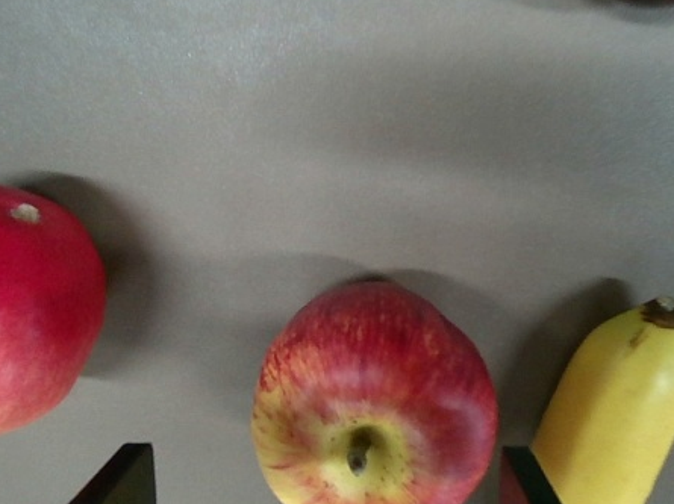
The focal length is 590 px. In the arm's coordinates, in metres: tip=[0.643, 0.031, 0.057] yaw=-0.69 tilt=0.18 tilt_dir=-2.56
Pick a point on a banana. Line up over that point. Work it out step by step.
Banana: at (618, 409)
Where the gripper would land: (327, 478)
Error right in the picture ~ 0.089 m
Error up in the picture ~ 0.007 m
Picture right, in the arm's axes = (cos(yaw), sin(yaw)) = (cos(-0.69), sin(-0.69)) = (0.771, -0.637)
Picture up, in the arm's axes = (-sin(yaw), cos(yaw)) = (0.637, 0.771)
Move = error right * picture right + error up * picture up = 0.089 * (0.771, -0.637) + 0.007 * (0.637, 0.771) = (0.073, -0.051) m
Target = tip + move = (0.643, 0.031) + (0.073, -0.051) = (0.716, -0.020) m
Length of the move = sqrt(0.073**2 + (-0.051)**2) = 0.089 m
Lined up to begin with (within 0.02 m)? 0.089 >= 0.02, so no
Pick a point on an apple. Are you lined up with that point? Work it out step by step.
Apple: at (374, 409)
Where the gripper would land: (327, 478)
Error right in the picture ~ 0.014 m
Error up in the picture ~ 0.023 m
Picture right, in the arm's axes = (cos(yaw), sin(yaw)) = (cos(-0.69), sin(-0.69)) = (0.771, -0.637)
Picture up, in the arm's axes = (-sin(yaw), cos(yaw)) = (0.637, 0.771)
Move = error right * picture right + error up * picture up = 0.014 * (0.771, -0.637) + 0.023 * (0.637, 0.771) = (0.025, 0.009) m
Target = tip + move = (0.643, 0.031) + (0.025, 0.009) = (0.668, 0.040) m
Length of the move = sqrt(0.025**2 + 0.009**2) = 0.027 m
Lined up (within 0.02 m)? 0.027 >= 0.02, so no
